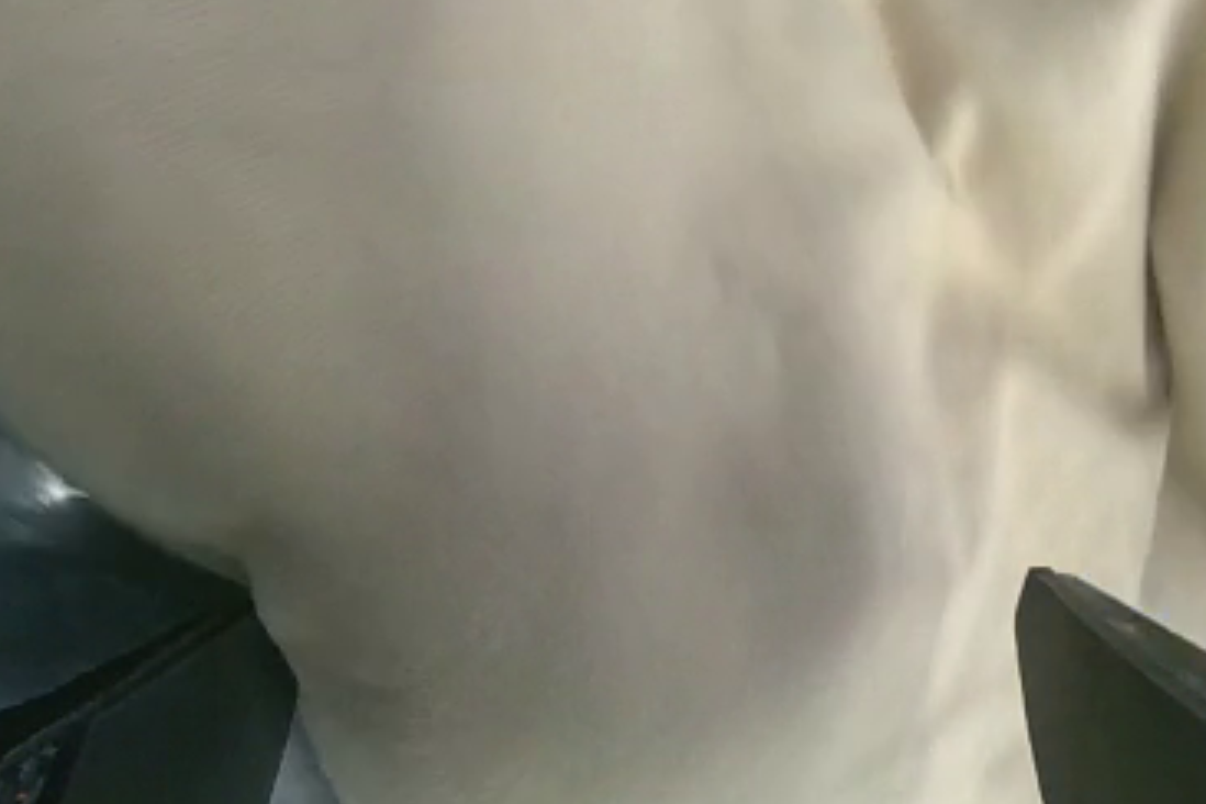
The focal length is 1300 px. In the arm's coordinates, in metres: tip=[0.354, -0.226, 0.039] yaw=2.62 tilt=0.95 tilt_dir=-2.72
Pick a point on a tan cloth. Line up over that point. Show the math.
Tan cloth: at (558, 153)
Spot straight below the gripper: (646, 613)
Error right in the picture ≈ -0.012 m
Error up in the picture ≈ 0.051 m
Picture right, in the arm's axes = (cos(yaw), sin(yaw)) = (cos(2.62), sin(2.62)) = (-0.867, 0.498)
Picture up, in the arm's axes = (-sin(yaw), cos(yaw)) = (-0.498, -0.867)
Move = error right × picture right + error up × picture up = -0.012 × (-0.867, 0.498) + 0.051 × (-0.498, -0.867) = (-0.015, -0.050) m
New position = tip + move = (0.354, -0.226) + (-0.015, -0.050) = (0.339, -0.276) m
Length of the move = √((-0.015)² + (-0.050)²) = 0.052 m
Lined up before moving (within 0.02 m)? 0.052 ≥ 0.02, so no
